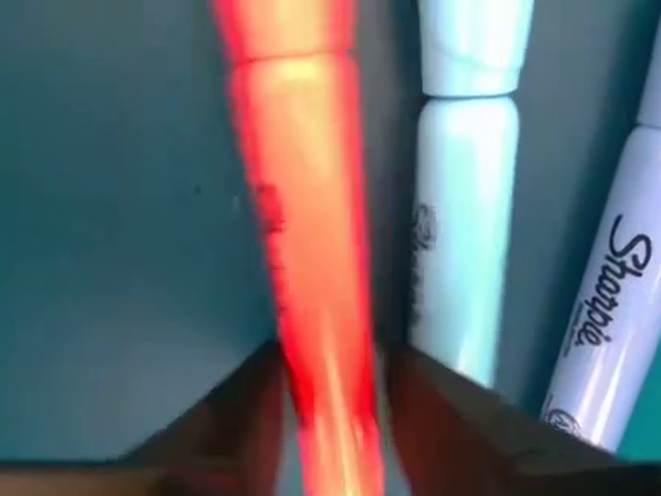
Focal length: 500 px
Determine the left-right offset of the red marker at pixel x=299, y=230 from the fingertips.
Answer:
left: 9mm
